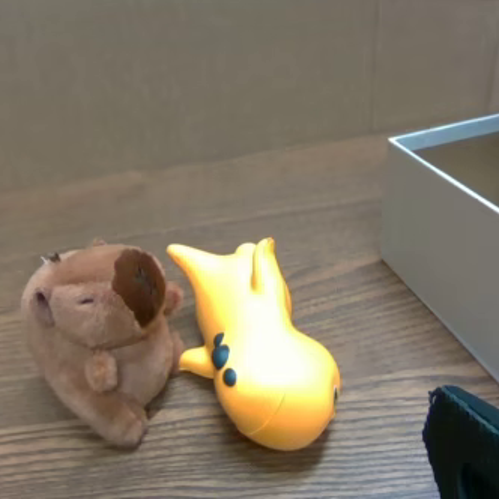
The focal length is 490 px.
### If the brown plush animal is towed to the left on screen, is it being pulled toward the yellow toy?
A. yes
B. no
B.

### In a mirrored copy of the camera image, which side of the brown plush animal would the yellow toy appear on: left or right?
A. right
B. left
B.

